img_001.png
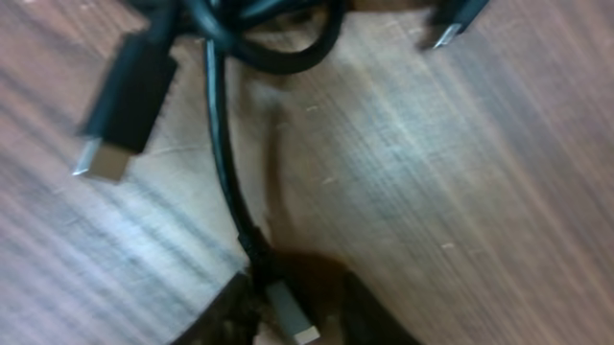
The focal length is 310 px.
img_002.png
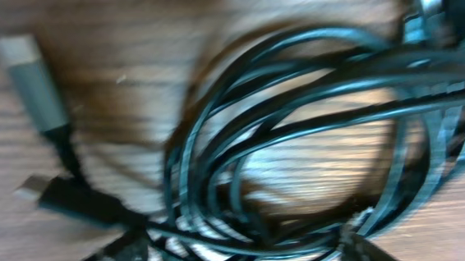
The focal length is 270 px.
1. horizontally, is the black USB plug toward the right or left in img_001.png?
left
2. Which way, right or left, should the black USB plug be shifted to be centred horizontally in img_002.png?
right
